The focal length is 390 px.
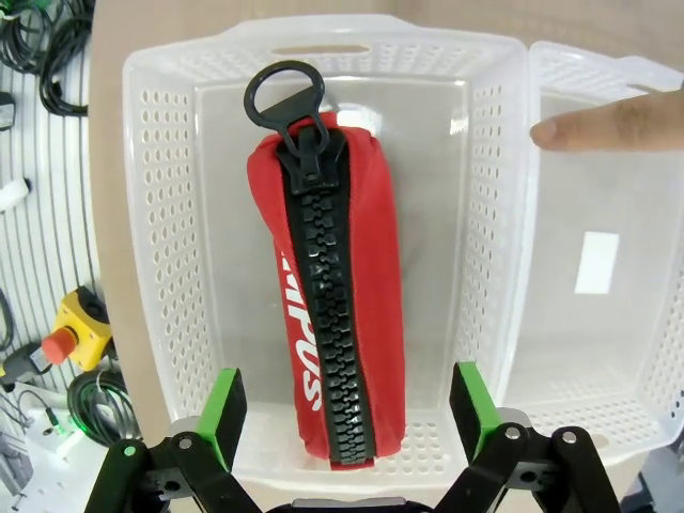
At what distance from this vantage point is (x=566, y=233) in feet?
0.835

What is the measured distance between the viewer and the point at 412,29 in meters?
0.158

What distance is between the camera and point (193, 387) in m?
0.259

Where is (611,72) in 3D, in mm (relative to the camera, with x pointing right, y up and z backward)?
(147, 106, -159)

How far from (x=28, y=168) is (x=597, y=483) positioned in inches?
24.23

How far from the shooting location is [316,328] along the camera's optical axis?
0.556ft

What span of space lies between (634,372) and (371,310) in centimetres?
29.4

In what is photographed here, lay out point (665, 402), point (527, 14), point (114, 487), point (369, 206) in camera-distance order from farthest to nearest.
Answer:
point (665, 402)
point (527, 14)
point (369, 206)
point (114, 487)

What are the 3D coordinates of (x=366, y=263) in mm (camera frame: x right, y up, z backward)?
(9, 0, -178)

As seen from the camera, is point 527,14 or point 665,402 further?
point 665,402

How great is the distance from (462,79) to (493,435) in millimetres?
214

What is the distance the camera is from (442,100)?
234mm

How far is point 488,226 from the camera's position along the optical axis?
0.716ft

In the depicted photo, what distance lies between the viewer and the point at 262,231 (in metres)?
0.267

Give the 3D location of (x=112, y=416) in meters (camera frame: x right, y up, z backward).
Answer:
(-0.358, -0.233, -0.488)

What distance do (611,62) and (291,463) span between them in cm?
33.3

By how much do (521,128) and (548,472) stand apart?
155mm

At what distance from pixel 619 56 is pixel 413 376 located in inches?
11.90

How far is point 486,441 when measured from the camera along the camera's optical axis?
0.091 metres

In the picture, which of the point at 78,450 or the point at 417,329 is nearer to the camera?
the point at 417,329

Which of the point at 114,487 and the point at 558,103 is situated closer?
the point at 114,487

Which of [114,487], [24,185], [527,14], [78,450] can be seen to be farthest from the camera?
[78,450]

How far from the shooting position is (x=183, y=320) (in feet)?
0.807
